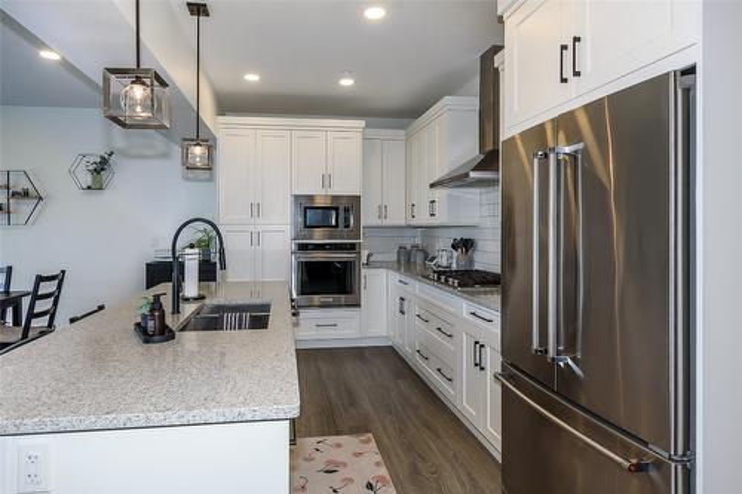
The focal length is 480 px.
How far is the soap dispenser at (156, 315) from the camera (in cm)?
168.8
